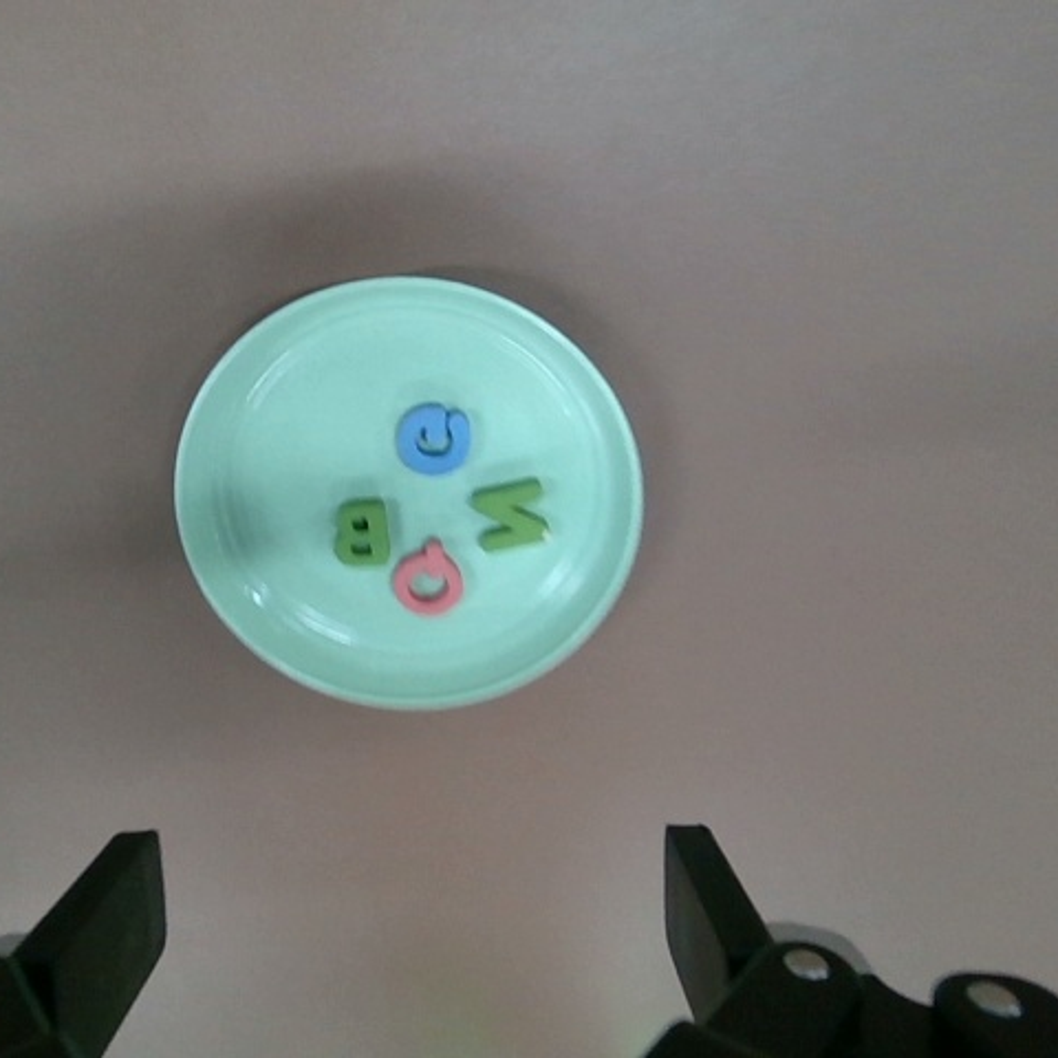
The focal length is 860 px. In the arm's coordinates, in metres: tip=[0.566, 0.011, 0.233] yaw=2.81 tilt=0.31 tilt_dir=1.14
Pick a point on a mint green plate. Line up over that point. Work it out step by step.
Mint green plate: at (292, 422)
Spot straight below the gripper: (454, 454)
Gap right in the picture ≈ -0.071 m
Gap up in the picture ≈ 0.015 m
Picture right, in the arm's axes = (cos(yaw), sin(yaw)) = (cos(2.81), sin(2.81)) = (-0.946, 0.326)
Picture up, in the arm's axes = (-sin(yaw), cos(yaw)) = (-0.326, -0.946)
Move = gap right × picture right + gap up × picture up = -0.071 × (-0.946, 0.326) + 0.015 × (-0.326, -0.946) = (0.062, -0.037) m
Target = tip + move = (0.566, 0.011) + (0.062, -0.037) = (0.628, -0.026) m
Length of the move = √(0.062² + (-0.037)²) = 0.072 m
Lined up already (within 0.02 m)? 0.072 ≥ 0.02, so no
